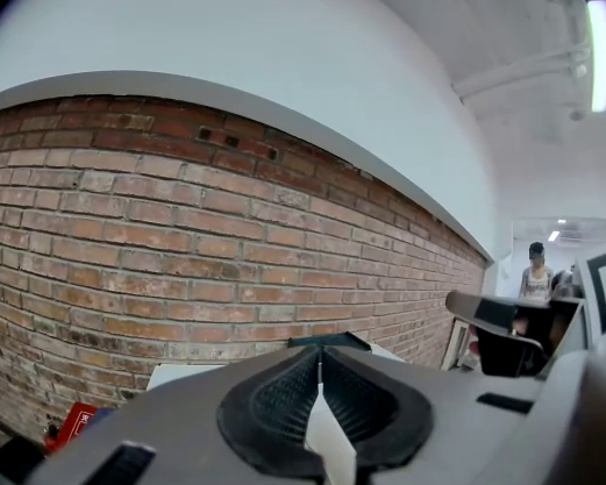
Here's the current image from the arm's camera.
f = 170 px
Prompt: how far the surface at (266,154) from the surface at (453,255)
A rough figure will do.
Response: roughly 1457 mm

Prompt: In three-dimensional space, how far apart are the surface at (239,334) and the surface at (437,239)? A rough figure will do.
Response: roughly 1215 mm

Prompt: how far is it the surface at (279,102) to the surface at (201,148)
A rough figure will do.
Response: roughly 235 mm

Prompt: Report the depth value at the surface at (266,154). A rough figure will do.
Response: roughly 500 mm

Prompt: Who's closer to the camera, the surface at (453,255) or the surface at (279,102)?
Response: the surface at (279,102)

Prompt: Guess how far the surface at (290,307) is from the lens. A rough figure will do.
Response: roughly 529 mm

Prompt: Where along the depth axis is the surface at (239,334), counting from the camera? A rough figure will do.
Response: roughly 459 mm

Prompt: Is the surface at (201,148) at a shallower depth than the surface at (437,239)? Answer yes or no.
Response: yes

